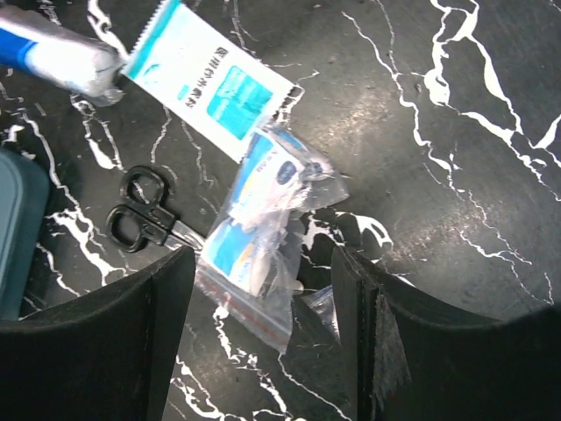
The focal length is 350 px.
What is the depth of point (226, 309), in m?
0.237
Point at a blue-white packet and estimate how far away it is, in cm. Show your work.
Location: (223, 91)
Edge pixels: (177, 113), (230, 41)
Apparent span = √((230 - 177)² + (113 - 41)²) = 89 px
Physical span ≈ 5.7 cm
Depth = focal length × physical span / apparent span = 350 × 5.7 / 89 = 22.4 cm
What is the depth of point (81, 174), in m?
0.250
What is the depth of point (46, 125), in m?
0.251
